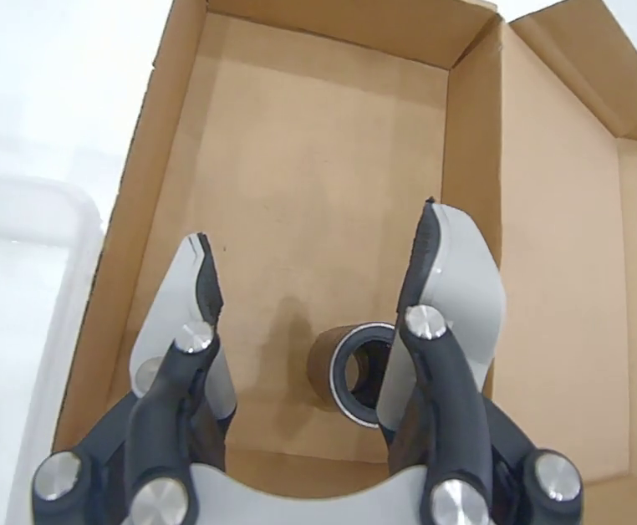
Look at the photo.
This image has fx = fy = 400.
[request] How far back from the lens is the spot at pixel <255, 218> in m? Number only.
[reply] 0.277
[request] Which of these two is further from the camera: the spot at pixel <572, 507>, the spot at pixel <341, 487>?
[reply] spot at pixel <341, 487>
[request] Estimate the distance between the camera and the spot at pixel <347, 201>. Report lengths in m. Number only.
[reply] 0.290
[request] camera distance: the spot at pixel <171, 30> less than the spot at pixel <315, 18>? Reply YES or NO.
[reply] YES
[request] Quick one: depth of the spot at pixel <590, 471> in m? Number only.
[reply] 0.275
